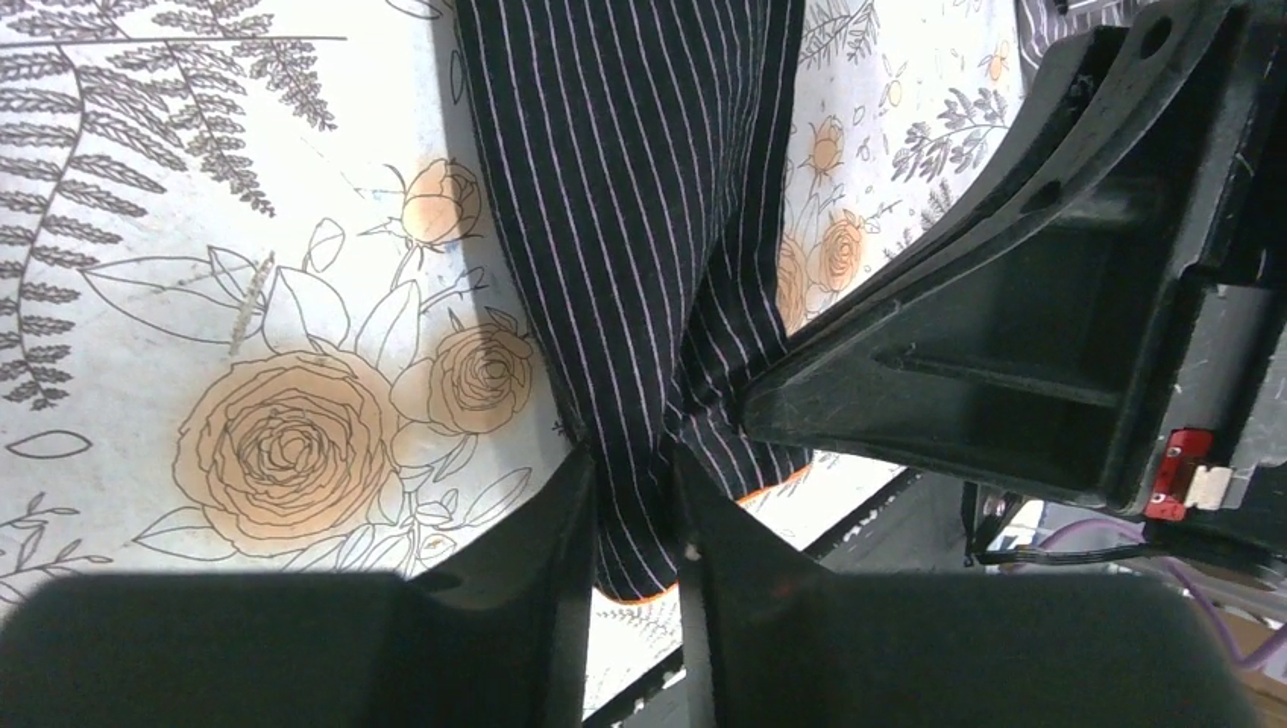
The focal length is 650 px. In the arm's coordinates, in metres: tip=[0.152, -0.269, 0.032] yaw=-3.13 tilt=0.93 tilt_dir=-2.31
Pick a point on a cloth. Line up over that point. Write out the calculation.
Cloth: at (632, 94)
Going straight down, the gripper lands at: (631, 451)
Offset right in the picture ≈ 0.012 m
Offset up in the picture ≈ 0.080 m
Picture right, in the arm's axes = (cos(yaw), sin(yaw)) = (cos(-3.13), sin(-3.13)) = (-1.000, -0.012)
Picture up, in the arm's axes = (-sin(yaw), cos(yaw)) = (0.012, -1.000)
Move = offset right · picture right + offset up · picture up = 0.012 · (-1.000, -0.012) + 0.080 · (0.012, -1.000) = (-0.011, -0.080) m
Goal = tip + move = (0.152, -0.269) + (-0.011, -0.080) = (0.141, -0.349) m
Length of the move = √((-0.011)² + (-0.080)²) = 0.081 m
Lined up before the move (within 0.02 m)? 0.081 ≥ 0.02, so no
